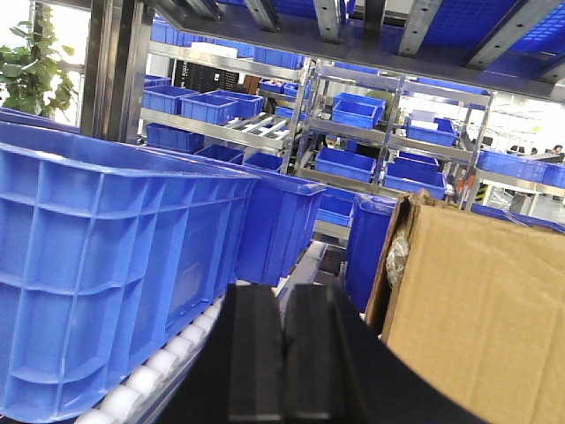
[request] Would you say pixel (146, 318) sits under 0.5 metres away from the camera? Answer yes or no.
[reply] Yes.
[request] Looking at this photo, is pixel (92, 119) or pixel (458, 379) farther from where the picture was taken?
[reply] Pixel (92, 119).
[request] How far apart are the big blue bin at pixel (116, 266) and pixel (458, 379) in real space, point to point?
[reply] 0.251 metres.
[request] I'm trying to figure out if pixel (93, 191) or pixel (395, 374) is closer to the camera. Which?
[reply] Pixel (395, 374).
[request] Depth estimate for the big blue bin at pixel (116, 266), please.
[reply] 0.288 metres.
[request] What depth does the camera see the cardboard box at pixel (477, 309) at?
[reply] 0.316 metres.
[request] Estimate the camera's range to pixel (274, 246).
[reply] 0.654 metres.
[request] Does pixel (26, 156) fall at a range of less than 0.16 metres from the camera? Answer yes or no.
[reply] No.
